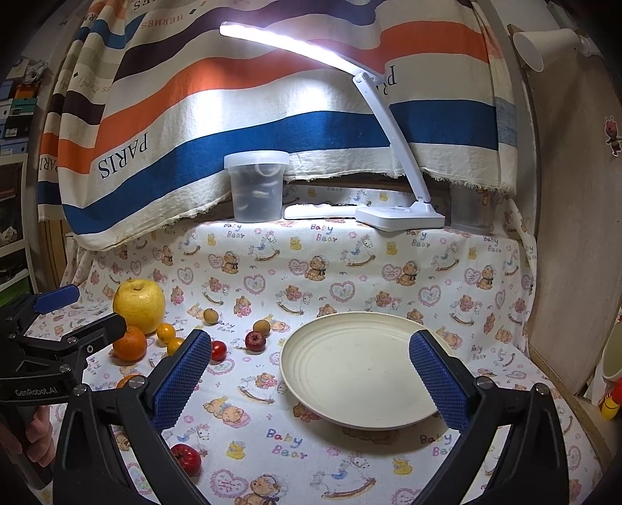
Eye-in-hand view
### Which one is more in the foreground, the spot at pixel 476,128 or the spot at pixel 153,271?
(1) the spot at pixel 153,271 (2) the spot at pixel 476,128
2

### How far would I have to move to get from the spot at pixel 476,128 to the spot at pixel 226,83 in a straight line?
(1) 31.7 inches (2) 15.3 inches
2

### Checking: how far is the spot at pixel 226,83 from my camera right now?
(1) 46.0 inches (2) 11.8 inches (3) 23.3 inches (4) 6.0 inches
2

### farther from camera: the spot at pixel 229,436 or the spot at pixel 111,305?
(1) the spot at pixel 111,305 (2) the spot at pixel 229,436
1

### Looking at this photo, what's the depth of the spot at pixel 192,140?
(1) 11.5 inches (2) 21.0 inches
1

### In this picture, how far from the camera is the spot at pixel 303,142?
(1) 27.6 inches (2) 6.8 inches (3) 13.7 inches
3

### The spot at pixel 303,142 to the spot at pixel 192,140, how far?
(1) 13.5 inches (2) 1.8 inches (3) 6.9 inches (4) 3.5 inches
3

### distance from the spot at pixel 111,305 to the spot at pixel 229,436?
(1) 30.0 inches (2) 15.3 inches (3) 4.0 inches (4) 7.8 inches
2

